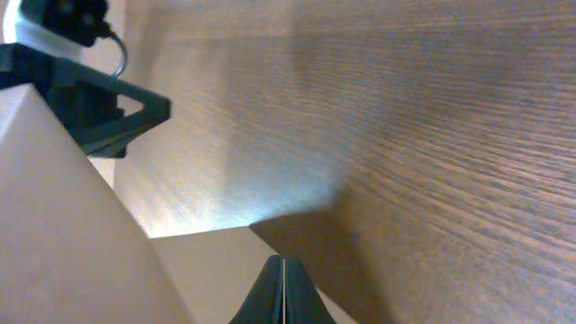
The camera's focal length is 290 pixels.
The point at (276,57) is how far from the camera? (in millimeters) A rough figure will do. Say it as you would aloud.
Two hundred sixty-nine millimetres.
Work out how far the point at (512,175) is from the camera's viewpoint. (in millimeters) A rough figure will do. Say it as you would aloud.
One hundred thirty-four millimetres.
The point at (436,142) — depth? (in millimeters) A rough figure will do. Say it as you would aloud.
One hundred sixty millimetres.
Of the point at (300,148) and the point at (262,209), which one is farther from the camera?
The point at (262,209).
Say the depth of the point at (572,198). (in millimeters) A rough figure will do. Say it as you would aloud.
One hundred nineteen millimetres.
